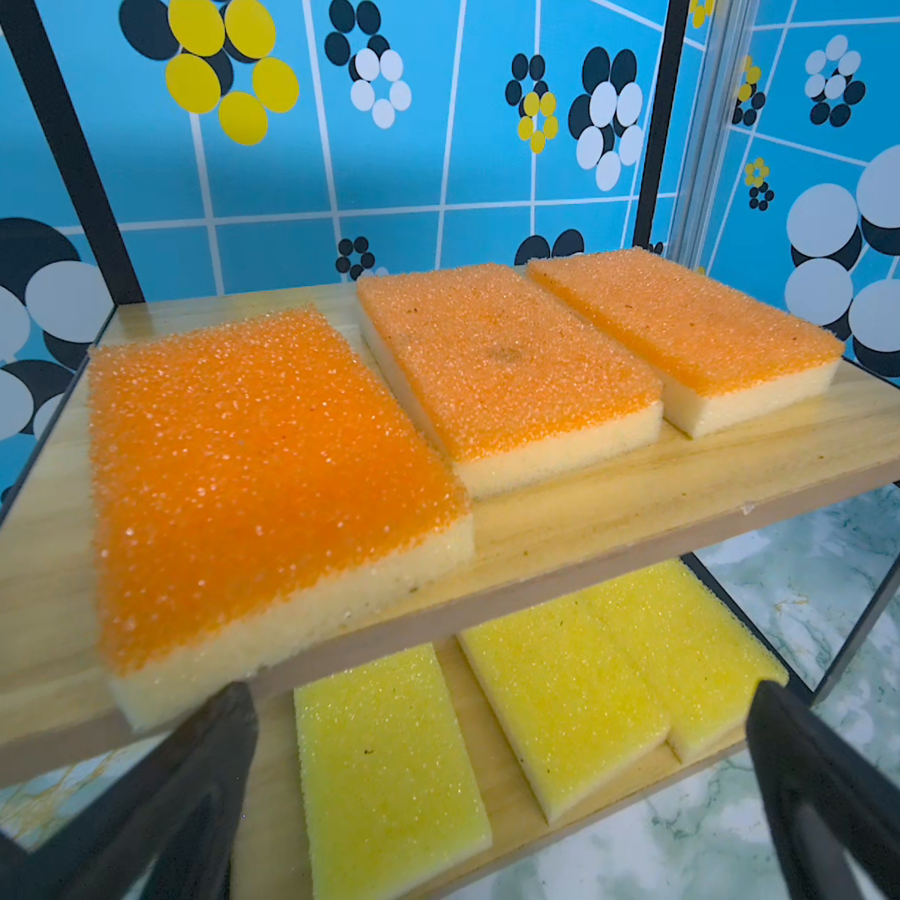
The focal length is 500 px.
Am I, at my fingertips, closer than 70 mm to the yellow sponge located at <389, 785>?
No
Are the gripper fingertips closer than 30 mm to the orange sponge located at <284, 508>?
No
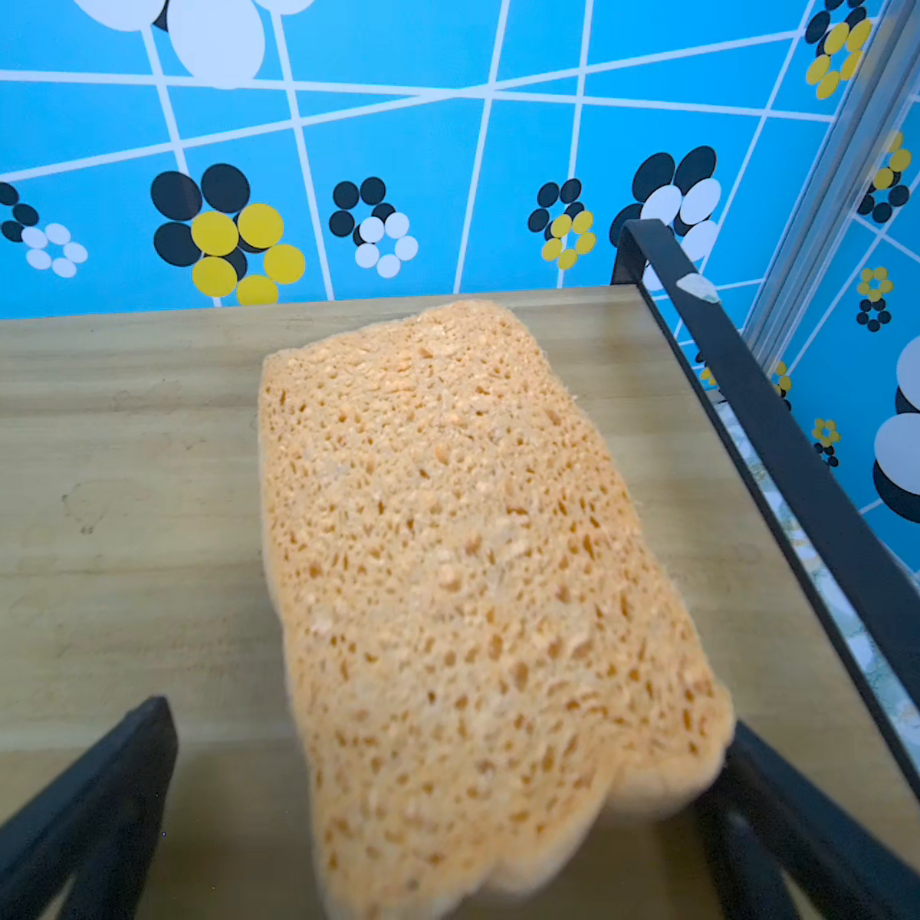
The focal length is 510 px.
Am I, at my fingertips, closer than 39 mm to the black frame bar located at <905, 637>?
No
Are the gripper fingertips closer than 35 mm to the close tan sponge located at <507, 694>?
Yes
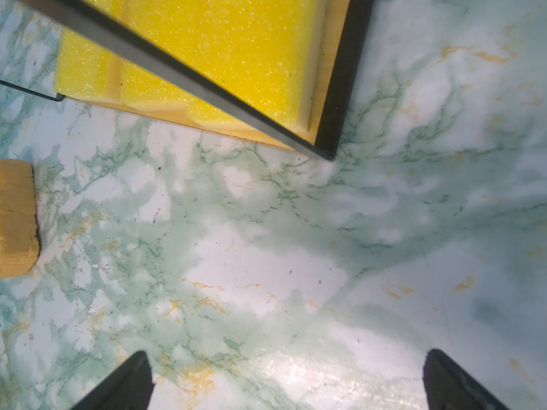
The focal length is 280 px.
Am I, at my fingertips, closer than 600 mm to the yellow sponge located at <6, 192>?
Yes
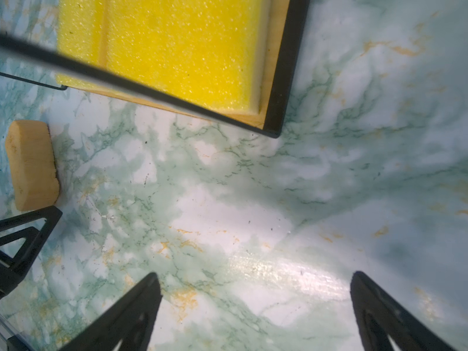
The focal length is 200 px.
Am I, at my fingertips, closer than 640 mm to the tan sponge located at <27, 142>?
Yes
